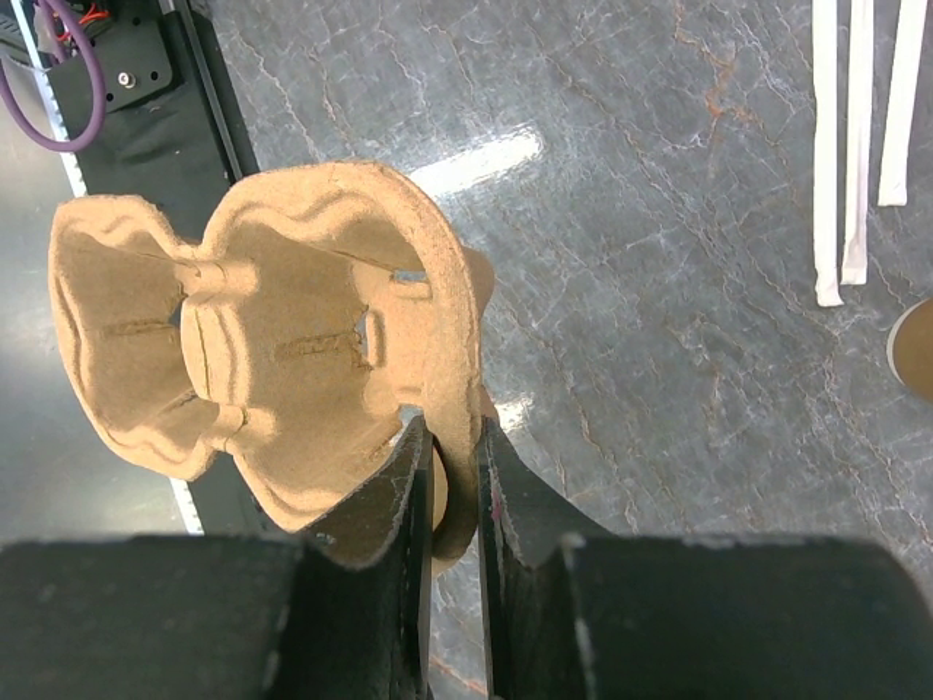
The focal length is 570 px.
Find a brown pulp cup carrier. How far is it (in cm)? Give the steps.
Position in the image: (267, 378)
Edges: (270, 173), (273, 520)
Size in the image = √((273 − 270)² + (520 − 173)²) = 347 px
Physical size ≈ 10.0 cm
Distance = focal length × physical size / size in the image = 570 × 10.0 / 347 = 16.4 cm
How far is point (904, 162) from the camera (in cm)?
32.5
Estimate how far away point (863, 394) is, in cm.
34.4
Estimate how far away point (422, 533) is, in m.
0.098
